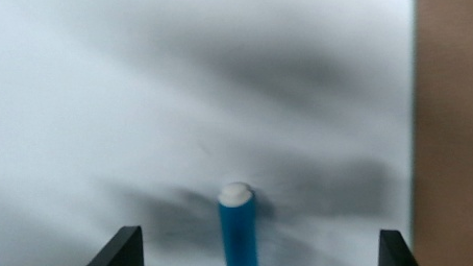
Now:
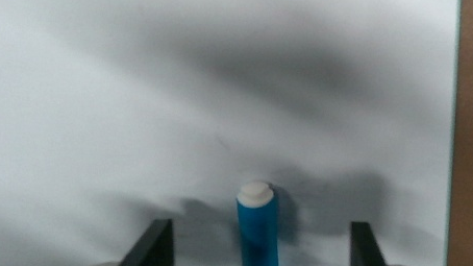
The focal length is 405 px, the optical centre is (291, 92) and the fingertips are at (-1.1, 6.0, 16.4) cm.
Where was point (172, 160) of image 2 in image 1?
[163, 152]
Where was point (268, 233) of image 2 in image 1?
[246, 232]
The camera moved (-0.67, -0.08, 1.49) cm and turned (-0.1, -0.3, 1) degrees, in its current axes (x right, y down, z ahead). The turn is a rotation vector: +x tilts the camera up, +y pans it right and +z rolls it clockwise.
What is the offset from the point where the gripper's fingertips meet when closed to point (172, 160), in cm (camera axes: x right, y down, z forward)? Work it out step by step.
Match in image 1: (163, 152)
Lens distortion: small
Corrected for the turn = (163, 152) rotated by (0.1, 0.3, -1) degrees = (166, 153)
Disparity in y = 153 - 160 = -7 px, too small to triangulate
Depth by eye ≈ 17.3 cm
Right of the camera = (x - centre x) × depth / focal length = (172 - 291) × 17.3 / 405 = -5.1 cm
Down from the camera = (y - centre y) × depth / focal length = (160 - 92) × 17.3 / 405 = 2.9 cm
Offset = (right, down, depth) - fingertips = (-5.1, 2.9, 17.3) - (-1.1, 6.0, 16.4) = (-4.0, -3.1, 0.9) cm
Between the fingers? no
